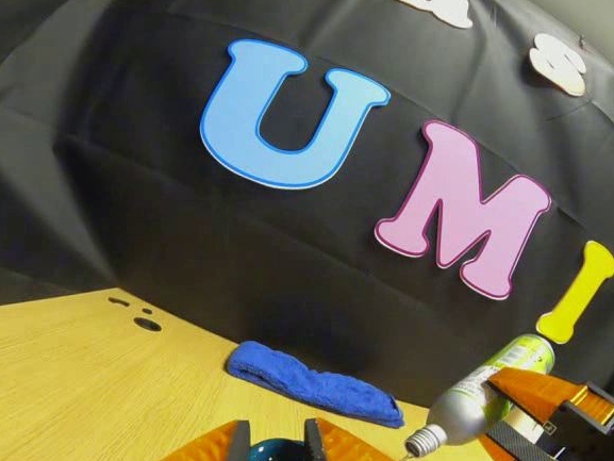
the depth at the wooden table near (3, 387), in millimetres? 180 mm
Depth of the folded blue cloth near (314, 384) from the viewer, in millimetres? 542 mm
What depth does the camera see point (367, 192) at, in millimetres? 645 mm
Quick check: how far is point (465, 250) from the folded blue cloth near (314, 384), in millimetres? 419 mm
